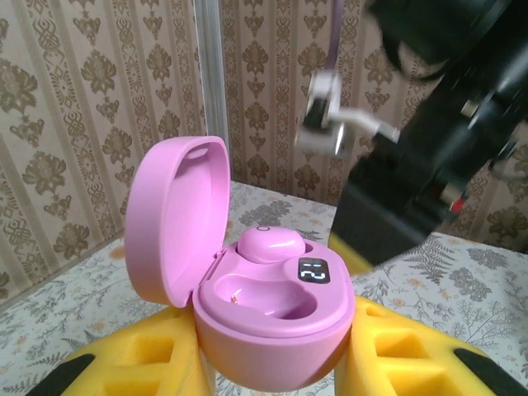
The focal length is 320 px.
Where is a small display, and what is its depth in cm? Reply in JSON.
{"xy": [314, 271], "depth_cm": 8.6}
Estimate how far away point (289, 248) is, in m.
0.10
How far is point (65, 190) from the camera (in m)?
0.56
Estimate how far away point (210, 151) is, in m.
0.10
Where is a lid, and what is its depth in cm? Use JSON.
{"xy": [178, 200], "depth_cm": 8.7}
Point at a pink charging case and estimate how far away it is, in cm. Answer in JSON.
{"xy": [272, 297], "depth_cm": 8.1}
